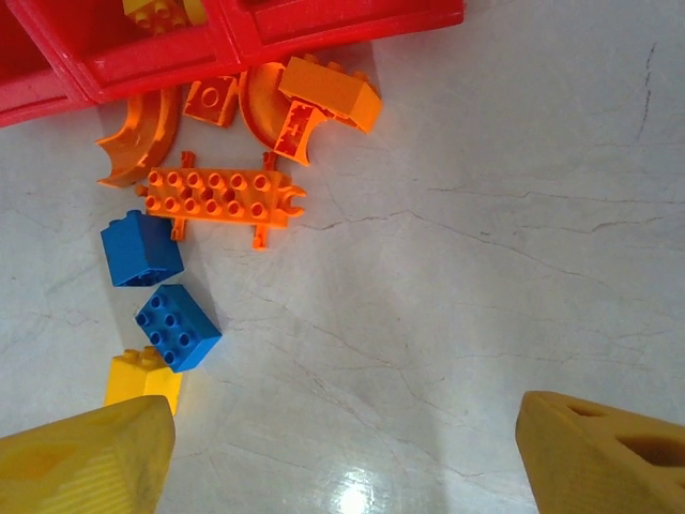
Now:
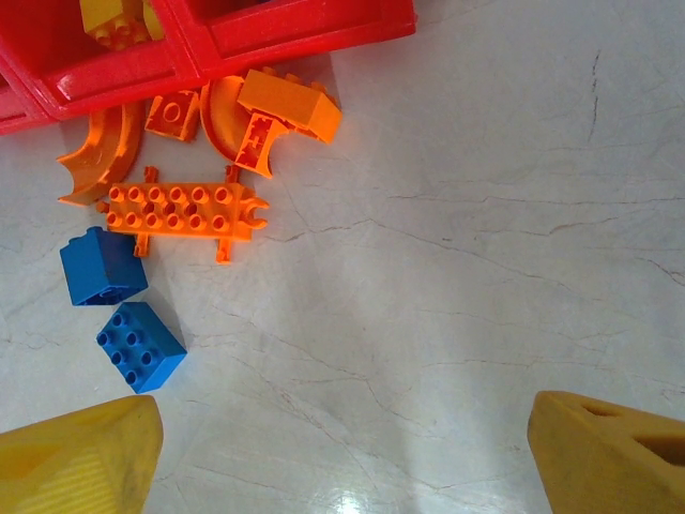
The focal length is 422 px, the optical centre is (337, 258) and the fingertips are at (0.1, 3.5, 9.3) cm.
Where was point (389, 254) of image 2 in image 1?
[425, 246]
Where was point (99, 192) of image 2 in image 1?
[136, 175]
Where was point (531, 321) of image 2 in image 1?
[568, 318]
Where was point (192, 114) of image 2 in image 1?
[230, 99]
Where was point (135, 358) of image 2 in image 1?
[173, 339]
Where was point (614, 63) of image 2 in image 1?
[671, 56]
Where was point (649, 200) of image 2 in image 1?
out of view
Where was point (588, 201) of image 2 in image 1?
[633, 200]
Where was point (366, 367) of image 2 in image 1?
[399, 357]
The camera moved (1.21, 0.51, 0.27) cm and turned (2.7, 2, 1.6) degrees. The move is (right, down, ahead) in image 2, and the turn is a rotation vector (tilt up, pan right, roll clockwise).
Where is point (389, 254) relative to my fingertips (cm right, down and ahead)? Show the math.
In image 1: (425, 246)
Lens distortion: small
Corrected for the turn = (425, 246) rotated by (-2.7, -2, -1.6) degrees = (410, 264)
Disparity in x = 410 - 389 = 21 px
Pixels from centre = 410 - 337 = 73 px
Depth = (focal length × move right - pixels from centre × move ahead) / disparity = (422 × 1.21 - 73 × 0.27) / 21 = (510.62 - 19.71) / 21 = 490.91 / 21 = 23.4 cm
Right of the camera = (x - centre x) × depth / focal length = (389 - 337) × 23.4 / 422 = 2.9 cm
Down from the camera = (y - centre y) × depth / focal length = (254 - 258) × 23.4 / 422 = -0.2 cm
Offset = (right, down, depth) - fingertips = (2.9, -0.2, 23.4) - (0.1, 3.5, 9.3) = (2.8, -3.7, 14.1) cm
Between the fingers? no
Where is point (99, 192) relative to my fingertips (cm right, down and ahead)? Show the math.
In image 1: (136, 175)
Lens distortion: small, but the point shifts too little to triangulate reliably
Depth by eye ≈ 28.6 cm
Right of the camera ≈ -16.3 cm
Down from the camera ≈ -4.5 cm
Offset = (right, down, depth) - fingertips = (-16.3, -4.5, 28.6) - (0.1, 3.5, 9.3) = (-16.4, -8.0, 19.3) cm
Between the fingers? no
